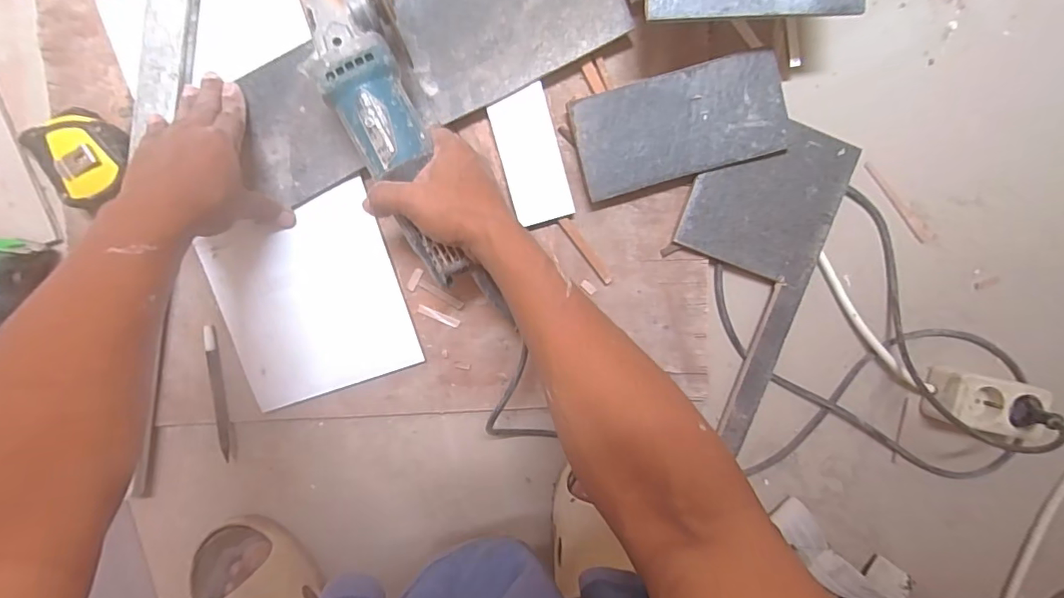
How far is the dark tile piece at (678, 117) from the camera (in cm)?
47.6
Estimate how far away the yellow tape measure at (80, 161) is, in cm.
44.8
